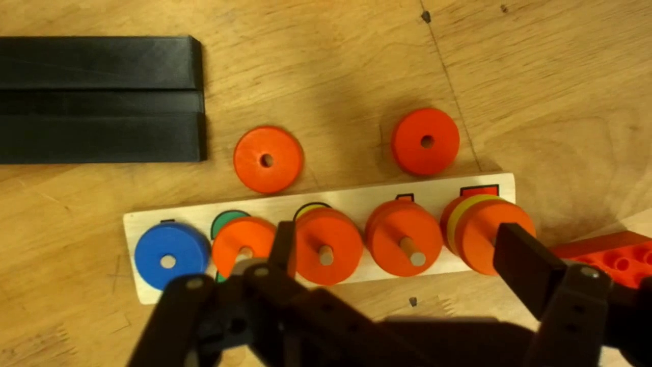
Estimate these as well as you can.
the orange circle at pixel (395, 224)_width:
4.0 cm
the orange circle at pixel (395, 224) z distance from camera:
19.0 cm
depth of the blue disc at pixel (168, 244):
19.5 cm
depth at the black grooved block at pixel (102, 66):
18.7 cm
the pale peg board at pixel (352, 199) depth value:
20.5 cm
